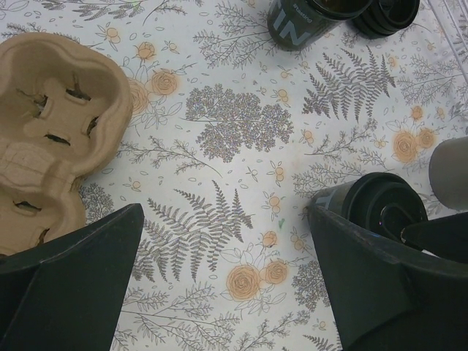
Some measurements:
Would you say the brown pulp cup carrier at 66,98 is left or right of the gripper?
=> Left
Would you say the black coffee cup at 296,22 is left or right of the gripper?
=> Right
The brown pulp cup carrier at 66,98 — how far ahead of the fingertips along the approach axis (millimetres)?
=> Approximately 142 mm
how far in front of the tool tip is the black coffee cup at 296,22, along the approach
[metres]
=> Approximately 0.227 m
